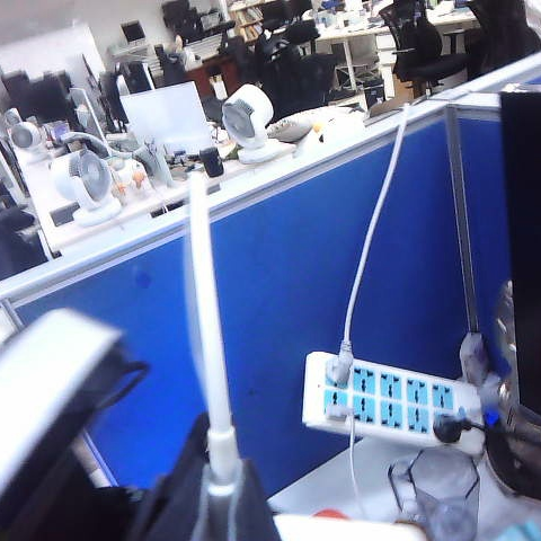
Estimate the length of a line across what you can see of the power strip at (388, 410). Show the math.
Actual span ≈ 9.7 cm
Edge pixels: (383, 437), (398, 369)
Span in pixels = √((398 − 383)² + (437 − 369)²) = 70 px
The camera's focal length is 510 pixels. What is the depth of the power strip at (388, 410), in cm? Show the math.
Depth = focal length × actual span ÷ span in pixels = 510 × 9.7 ÷ 70 = 70.7 cm
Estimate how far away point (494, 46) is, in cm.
353.2
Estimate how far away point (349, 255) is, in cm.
68.7
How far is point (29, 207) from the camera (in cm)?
301.2
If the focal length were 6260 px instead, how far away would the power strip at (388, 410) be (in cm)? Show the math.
Depth = focal length × actual span ÷ span in pixels = 6260 × 9.7 ÷ 70 = 867.5 cm
